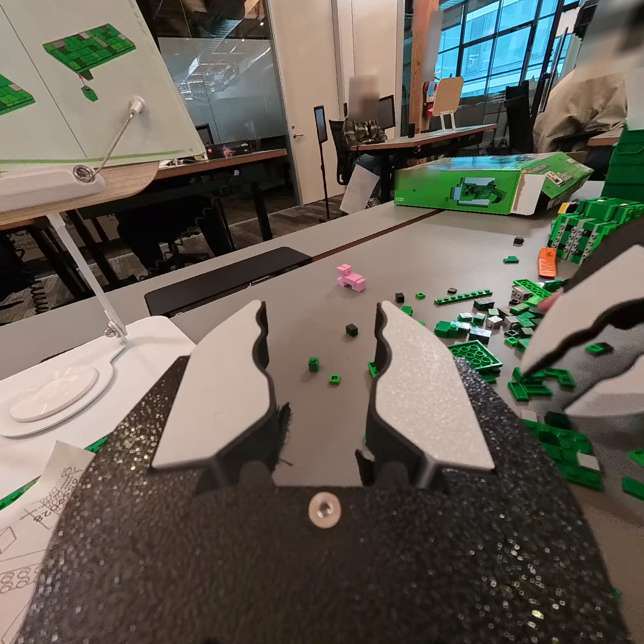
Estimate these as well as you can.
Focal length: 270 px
Prompt: What's the depth of the white holder at [62, 380] in this frame? Tell me briefly.
Response: Somewhere near 0.251 meters.

Prompt: Can you estimate how far the open instruction booklet at [80, 80] is from the grey table at [400, 244]? Tell me briefly.
Response: Around 0.410 meters.

Prompt: camera to the spot at [631, 280] longer than camera to the partly built green block structure at [592, 229]?
Response: no

Prompt: The printed paper sheet at [24, 522] and the grey table at [400, 244]: which is further from the camera? Answer in a sentence.
Response: The farther one is the grey table.

Prompt: Could you estimate how far the spot at [256, 434] is from the camera? Tell me briefly.
Response: About 0.068 meters.

